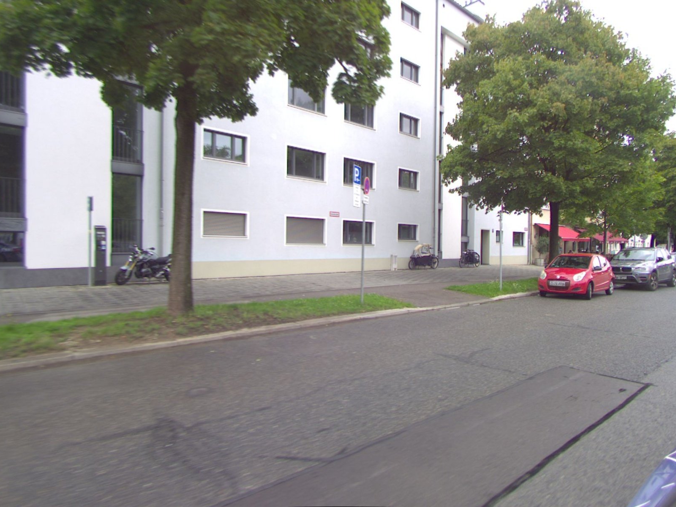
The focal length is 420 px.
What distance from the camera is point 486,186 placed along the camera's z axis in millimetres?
17693

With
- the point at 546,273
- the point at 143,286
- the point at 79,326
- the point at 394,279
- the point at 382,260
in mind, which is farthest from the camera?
the point at 382,260

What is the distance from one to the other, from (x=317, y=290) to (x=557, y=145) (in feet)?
32.7

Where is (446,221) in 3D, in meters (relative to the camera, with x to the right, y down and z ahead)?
(6.72, -1.92, 25.86)

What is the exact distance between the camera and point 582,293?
14.6 meters

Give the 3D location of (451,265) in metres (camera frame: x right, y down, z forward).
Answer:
(6.90, 0.70, 25.37)

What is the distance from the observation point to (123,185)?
1574 centimetres

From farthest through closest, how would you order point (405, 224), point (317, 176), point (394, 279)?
point (405, 224) > point (317, 176) > point (394, 279)

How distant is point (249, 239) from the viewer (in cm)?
1634

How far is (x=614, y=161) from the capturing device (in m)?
15.0

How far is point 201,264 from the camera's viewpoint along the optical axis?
594 inches

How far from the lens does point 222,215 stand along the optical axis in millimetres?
15717

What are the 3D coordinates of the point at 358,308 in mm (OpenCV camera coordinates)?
(472, 1238, 9849)

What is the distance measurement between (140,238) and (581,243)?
3988 cm

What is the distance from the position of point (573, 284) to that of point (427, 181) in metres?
11.9

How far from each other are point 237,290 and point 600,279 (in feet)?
38.5

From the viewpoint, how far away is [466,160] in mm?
17540

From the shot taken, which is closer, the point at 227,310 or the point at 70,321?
the point at 70,321

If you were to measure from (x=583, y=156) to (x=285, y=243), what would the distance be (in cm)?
1158

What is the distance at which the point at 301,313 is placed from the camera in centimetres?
892

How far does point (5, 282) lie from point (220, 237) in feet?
20.8

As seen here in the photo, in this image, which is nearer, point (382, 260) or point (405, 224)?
point (382, 260)

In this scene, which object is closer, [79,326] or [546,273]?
[79,326]
